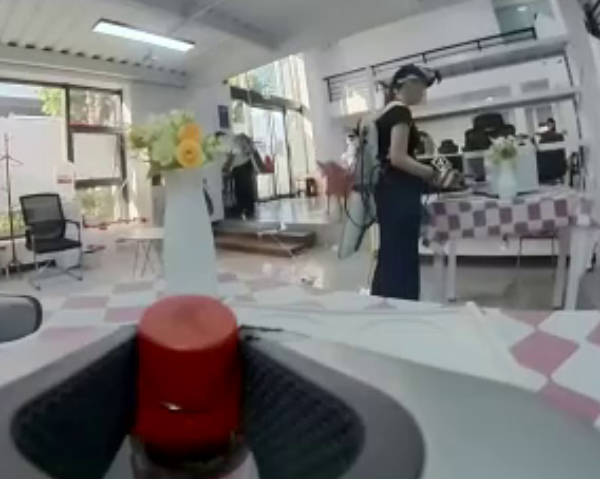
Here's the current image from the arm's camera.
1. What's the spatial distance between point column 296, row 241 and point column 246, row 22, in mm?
Close to 2890 millimetres.
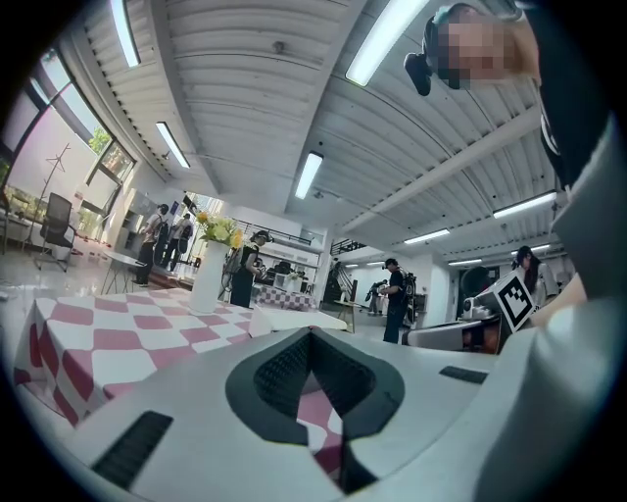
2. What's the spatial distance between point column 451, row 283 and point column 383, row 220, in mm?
Close to 4254 millimetres.
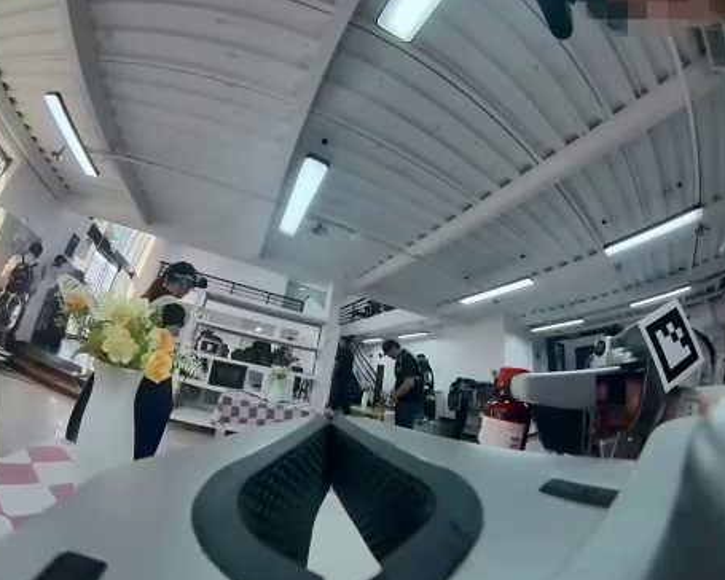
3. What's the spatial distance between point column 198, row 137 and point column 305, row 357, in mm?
Close to 3547 millimetres.
